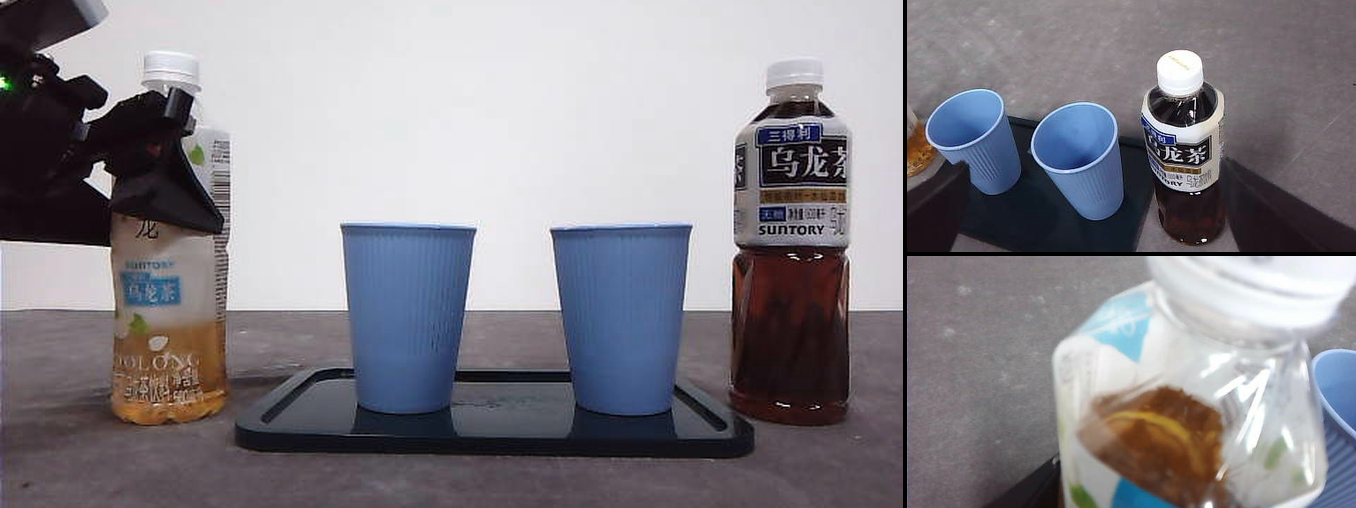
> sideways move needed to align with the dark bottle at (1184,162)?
I'd say 65 mm right.
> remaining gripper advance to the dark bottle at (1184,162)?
About 144 mm.
